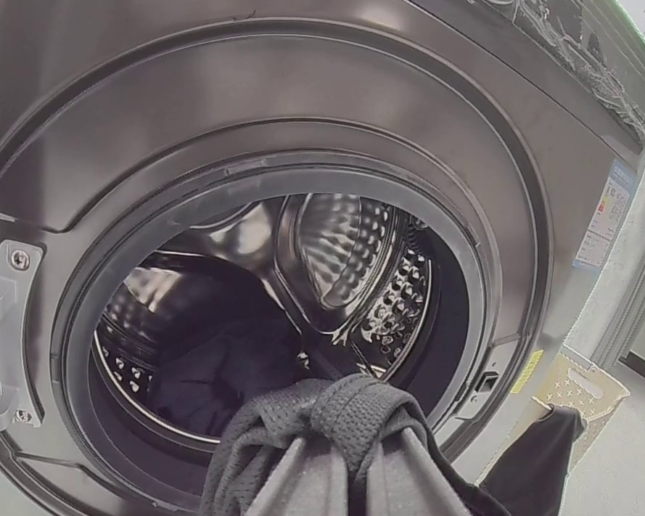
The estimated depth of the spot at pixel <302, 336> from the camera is 61.1 cm.
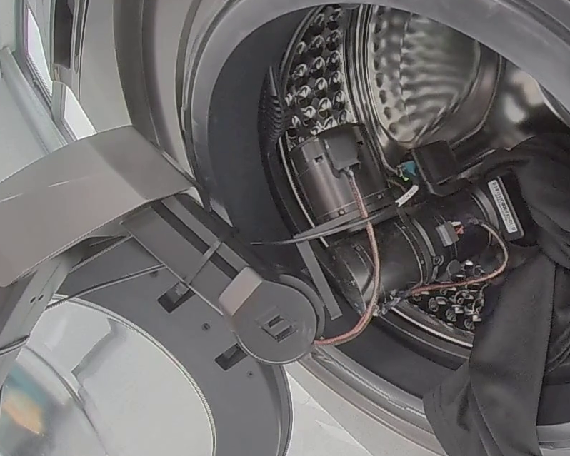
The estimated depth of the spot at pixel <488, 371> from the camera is 22.6 cm.
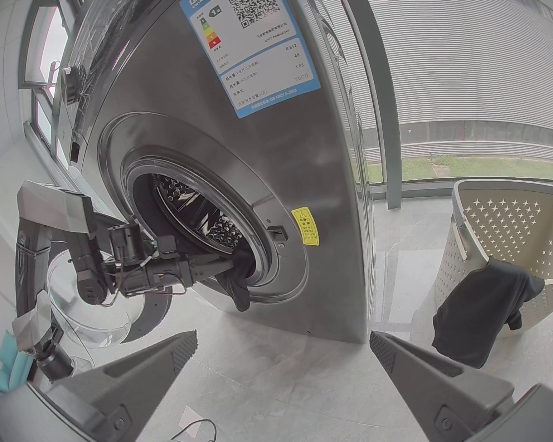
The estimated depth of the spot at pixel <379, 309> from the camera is 50.0 cm.
